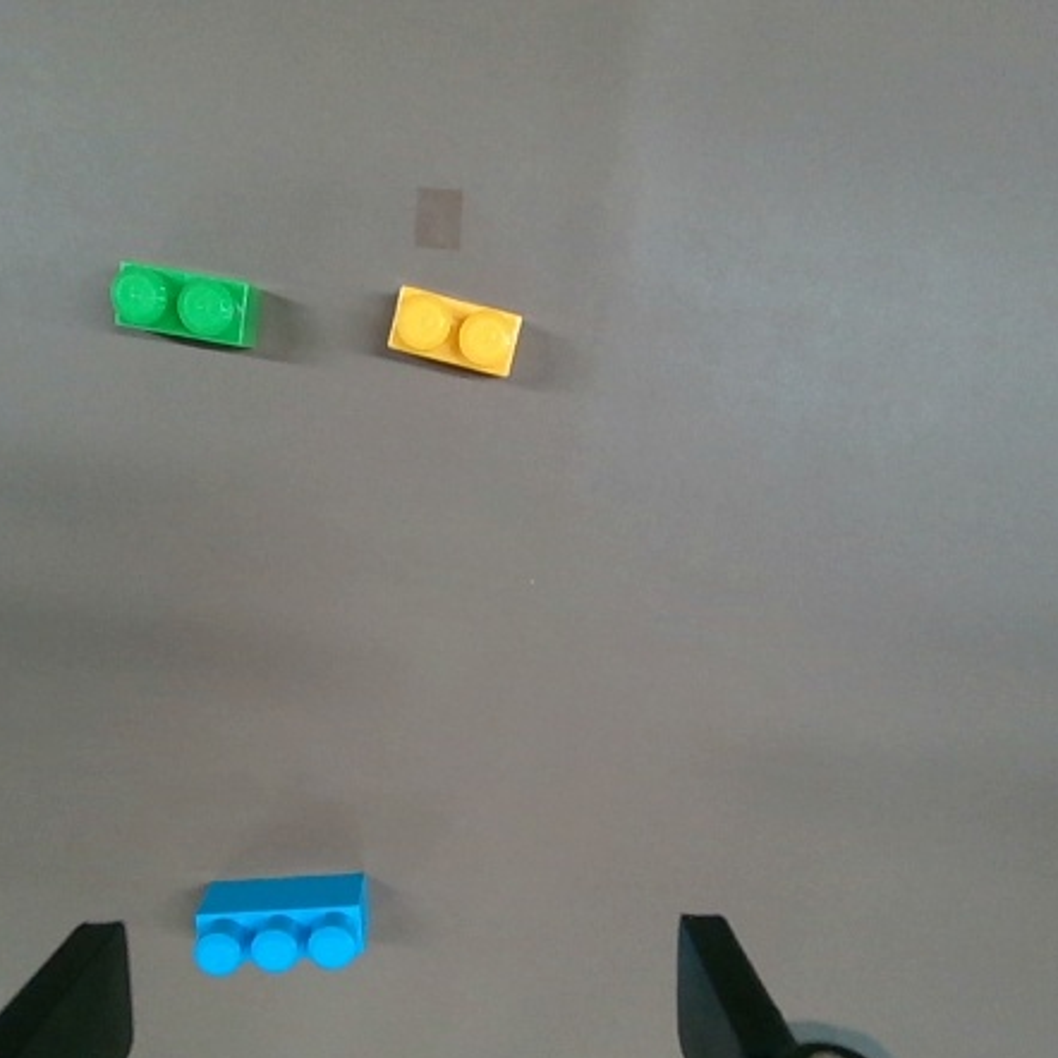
(1) To approach the yellow block seen at (455, 326) from the side away from the blue brick seen at (283, 925), do I come in from the left or right, in the camera view?
Solution: right
(2) If a detector's box slid from the blue brick seen at (283, 925) onto the yellow block seen at (455, 326) by mistake, did it slide right or left?
Solution: right
